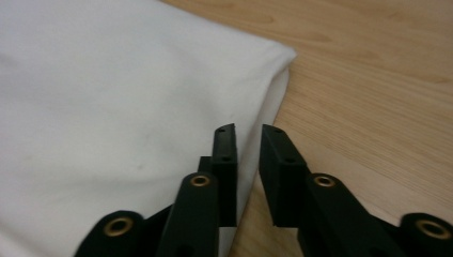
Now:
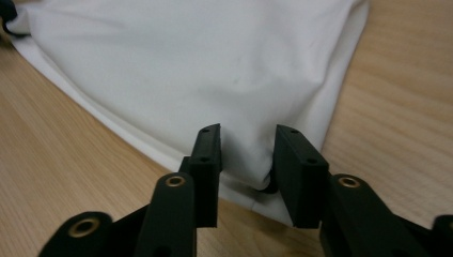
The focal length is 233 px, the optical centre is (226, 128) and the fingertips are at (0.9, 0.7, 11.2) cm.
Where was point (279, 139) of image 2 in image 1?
out of view
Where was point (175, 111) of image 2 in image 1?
[52, 215]
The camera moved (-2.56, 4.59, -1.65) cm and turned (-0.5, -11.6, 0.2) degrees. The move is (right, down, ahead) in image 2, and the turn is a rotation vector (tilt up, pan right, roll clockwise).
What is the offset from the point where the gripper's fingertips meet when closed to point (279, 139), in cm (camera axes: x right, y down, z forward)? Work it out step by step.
Match in image 1: out of view, so can't triangulate
Depth by eye ≈ 9.1 cm
Right of the camera = (x − centre x) × depth / focal length = (279 − 226) × 9.1 / 233 = 2.1 cm
Down from the camera = (y − centre y) × depth / focal length = (139 − 128) × 9.1 / 233 = 0.4 cm
Offset = (right, down, depth) − fingertips = (2.1, 0.4, 9.1) − (0.9, 0.7, 11.2) = (1.2, -0.3, -2.1) cm
Is that point where the fingertips would close? yes
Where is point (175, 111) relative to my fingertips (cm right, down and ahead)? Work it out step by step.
Match in image 1: (52, 215)
Lens distortion: small
Without the rotation = (52, 215) rotated by (0.5, 11.6, -0.2) degrees = (117, 203)
Shift in y = 203 − 111 = 92 px
Pixels from centre = 203 − 128 = 75 px
Depth = (focal length × move down − pixels from centre × move ahead) / shift = (233 × 4.59 − 75 × (-1.65)) / 92 = (1069.47 − (-123.75)) / 92 = 1193.22 / 92 = 13.0 cm
Right of the camera = (x − centre x) × depth / focal length = (175 − 226) × 13.0 / 233 = -2.8 cm
Down from the camera = (y − centre y) × depth / focal length = (111 − 128) × 13.0 / 233 = -0.9 cm
Offset = (right, down, depth) − fingertips = (-2.8, -0.9, 13.0) − (0.9, 0.7, 11.2) = (-3.7, -1.6, 1.8) cm
Is that point where the fingertips would close? no
